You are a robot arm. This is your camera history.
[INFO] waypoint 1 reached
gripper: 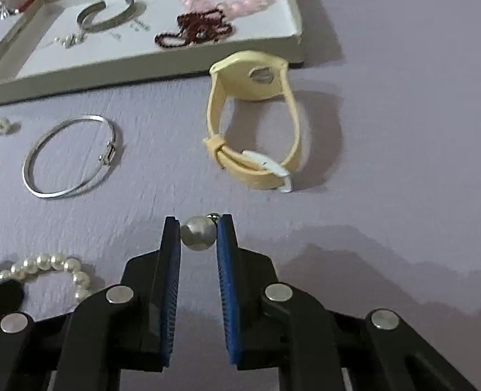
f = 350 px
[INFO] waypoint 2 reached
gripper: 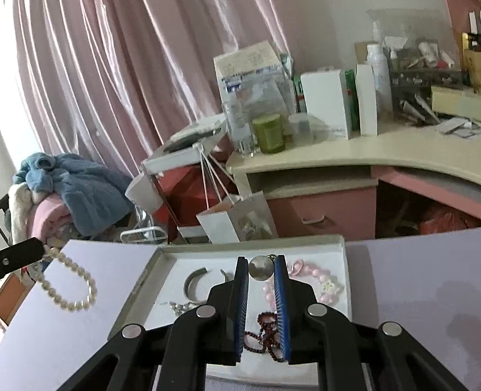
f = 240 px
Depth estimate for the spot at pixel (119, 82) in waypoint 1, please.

241 millimeters

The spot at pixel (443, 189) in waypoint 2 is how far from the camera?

405 millimeters

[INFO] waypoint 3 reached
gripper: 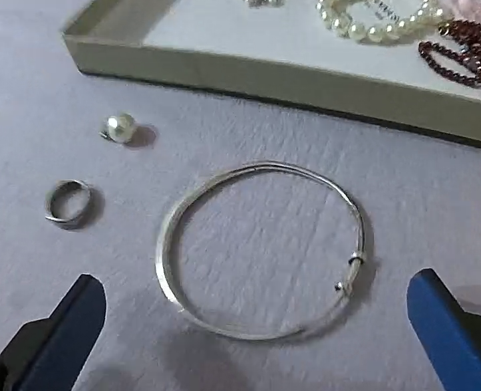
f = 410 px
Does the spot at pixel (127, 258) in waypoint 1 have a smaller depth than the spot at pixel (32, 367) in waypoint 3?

no

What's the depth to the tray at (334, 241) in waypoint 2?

293 millimeters

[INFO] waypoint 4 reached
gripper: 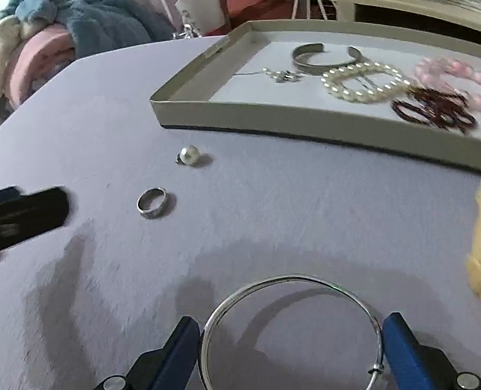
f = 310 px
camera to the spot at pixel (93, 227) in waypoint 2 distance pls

947 millimeters

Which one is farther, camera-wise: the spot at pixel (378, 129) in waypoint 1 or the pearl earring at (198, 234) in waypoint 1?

the spot at pixel (378, 129) in waypoint 1

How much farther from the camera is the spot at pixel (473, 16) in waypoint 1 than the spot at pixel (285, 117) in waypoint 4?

67 millimeters

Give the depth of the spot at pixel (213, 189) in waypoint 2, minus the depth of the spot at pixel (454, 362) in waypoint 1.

553 millimeters

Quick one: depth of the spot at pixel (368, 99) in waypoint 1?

213 millimeters

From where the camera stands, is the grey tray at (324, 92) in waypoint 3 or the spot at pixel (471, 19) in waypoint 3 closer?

the grey tray at (324, 92) in waypoint 3

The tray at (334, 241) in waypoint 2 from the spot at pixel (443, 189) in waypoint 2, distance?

356 millimeters

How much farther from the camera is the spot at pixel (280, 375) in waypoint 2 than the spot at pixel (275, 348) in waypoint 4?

70 millimeters

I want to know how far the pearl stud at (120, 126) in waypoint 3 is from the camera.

174 millimeters

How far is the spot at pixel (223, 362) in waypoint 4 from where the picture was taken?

121 millimeters

